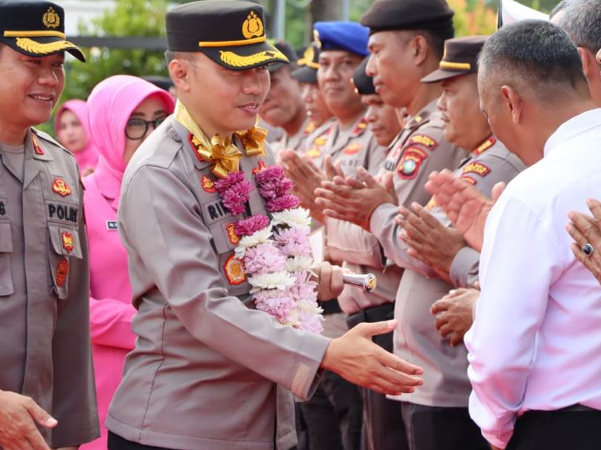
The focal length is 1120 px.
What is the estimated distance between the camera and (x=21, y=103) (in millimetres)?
3966

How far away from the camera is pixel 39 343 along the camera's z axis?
3.93 m

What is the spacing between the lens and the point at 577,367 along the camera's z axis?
11.2ft

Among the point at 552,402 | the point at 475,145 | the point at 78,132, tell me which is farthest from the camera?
the point at 78,132

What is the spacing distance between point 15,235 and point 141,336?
58cm

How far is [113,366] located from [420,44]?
239cm

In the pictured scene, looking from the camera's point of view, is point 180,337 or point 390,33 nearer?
point 180,337

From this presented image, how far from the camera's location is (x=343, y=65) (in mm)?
7420

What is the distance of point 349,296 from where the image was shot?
592 centimetres

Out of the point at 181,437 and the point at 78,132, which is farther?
the point at 78,132

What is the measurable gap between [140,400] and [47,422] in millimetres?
334

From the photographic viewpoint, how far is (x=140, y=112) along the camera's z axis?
5.66 m

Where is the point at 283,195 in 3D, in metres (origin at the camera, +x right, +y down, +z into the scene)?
(-0.06, -0.11, 4.10)

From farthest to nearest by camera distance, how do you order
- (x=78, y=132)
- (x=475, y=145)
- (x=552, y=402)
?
(x=78, y=132) → (x=475, y=145) → (x=552, y=402)

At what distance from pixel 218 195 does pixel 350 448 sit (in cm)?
314

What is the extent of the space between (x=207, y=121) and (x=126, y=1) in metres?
12.0

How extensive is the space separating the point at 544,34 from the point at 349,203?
1712 mm

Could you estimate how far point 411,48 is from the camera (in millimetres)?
6023

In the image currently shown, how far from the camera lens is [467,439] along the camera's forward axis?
4877 millimetres

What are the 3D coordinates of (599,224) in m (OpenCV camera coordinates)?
(0.83, 0.00, 3.11)

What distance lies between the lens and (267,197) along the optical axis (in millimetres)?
4071

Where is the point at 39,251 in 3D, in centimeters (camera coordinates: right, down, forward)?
(-93, 9, 396)

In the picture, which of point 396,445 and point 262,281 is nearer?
point 262,281
